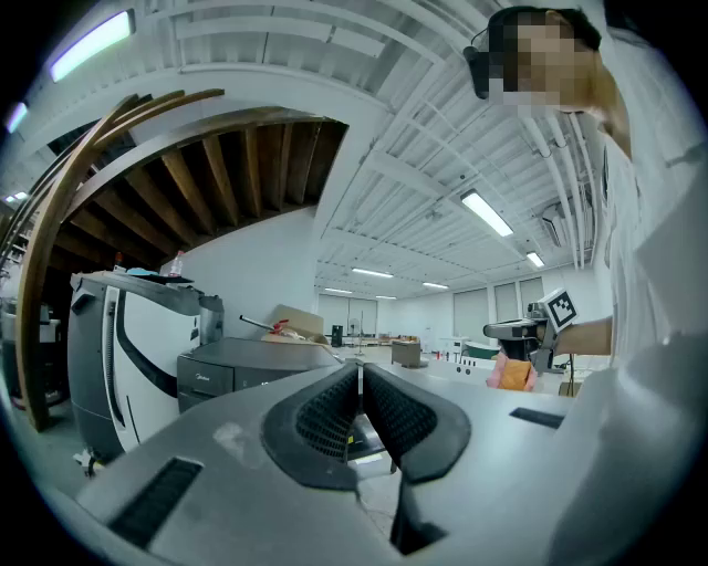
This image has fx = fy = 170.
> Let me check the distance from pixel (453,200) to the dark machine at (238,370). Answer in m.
roughly 2.29 m
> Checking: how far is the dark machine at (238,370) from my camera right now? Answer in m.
roughly 0.40 m
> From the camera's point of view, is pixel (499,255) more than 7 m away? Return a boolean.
false
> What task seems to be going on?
A person seems to be using hand-held grippers, perhaps to record a demonstration, though the exact task isn't clear.
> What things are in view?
A wooden staircase, a grey and white machine, a dark grey Midea appliance, a person in white, ceiling lights, a black-and-white marker, a pink and orange item, and black gripper fingers.
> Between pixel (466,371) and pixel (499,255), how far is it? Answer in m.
roughly 2.59 m
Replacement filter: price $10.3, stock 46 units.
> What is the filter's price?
The replacement filter's price is $10.3.
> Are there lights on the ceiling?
Yes, several are lit.
